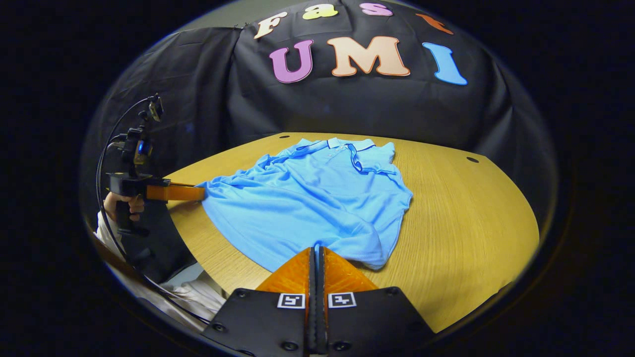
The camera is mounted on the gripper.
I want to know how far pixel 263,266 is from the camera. around 141 mm
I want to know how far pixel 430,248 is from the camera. around 139 mm
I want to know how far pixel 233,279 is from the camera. around 119 mm
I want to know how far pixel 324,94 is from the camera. around 674 mm
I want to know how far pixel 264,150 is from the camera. around 556 mm
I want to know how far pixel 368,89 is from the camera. around 575 mm
